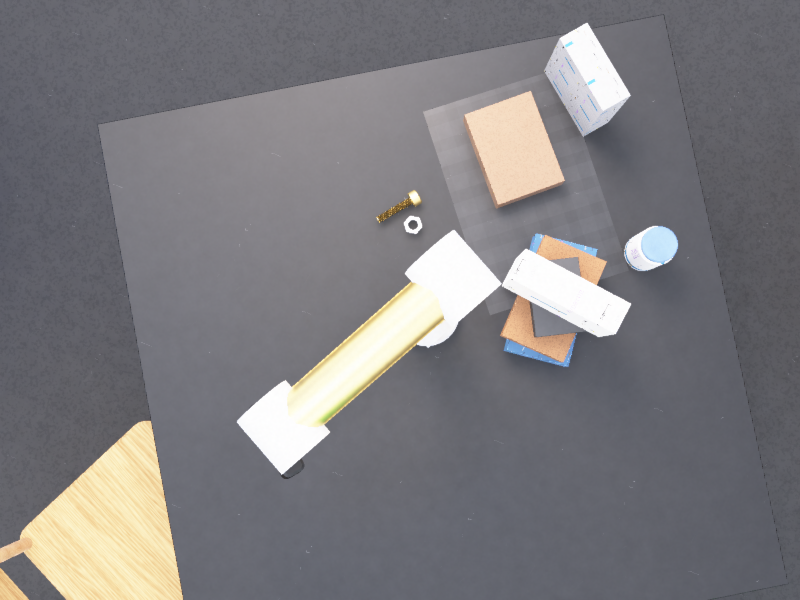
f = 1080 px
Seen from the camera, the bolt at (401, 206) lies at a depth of 2.1 m.
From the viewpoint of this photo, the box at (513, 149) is 2.1 m away.
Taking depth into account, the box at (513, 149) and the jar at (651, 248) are 0.3 m apart.
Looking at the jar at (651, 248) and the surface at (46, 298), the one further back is the surface at (46, 298).
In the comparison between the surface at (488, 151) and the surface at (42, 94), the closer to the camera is the surface at (488, 151).
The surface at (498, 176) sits 2.1 m from the camera.
